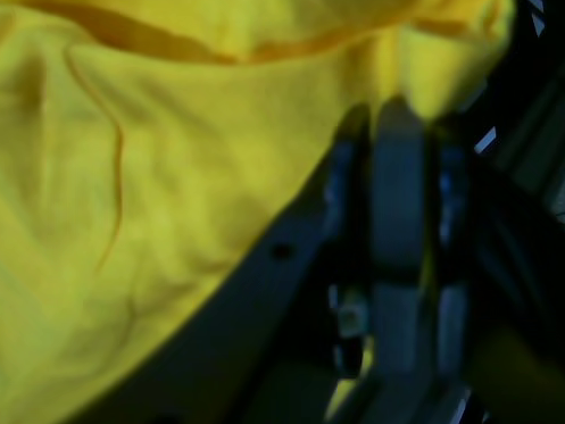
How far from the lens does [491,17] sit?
0.375ft

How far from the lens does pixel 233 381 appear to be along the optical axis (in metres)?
0.064

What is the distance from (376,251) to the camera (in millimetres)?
89

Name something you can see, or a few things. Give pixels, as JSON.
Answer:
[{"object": "T-shirt", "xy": [1, 141]}]

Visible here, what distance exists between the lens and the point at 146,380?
0.222ft

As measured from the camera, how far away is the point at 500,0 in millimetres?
114

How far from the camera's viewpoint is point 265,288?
78 millimetres

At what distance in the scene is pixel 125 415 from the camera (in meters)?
0.063
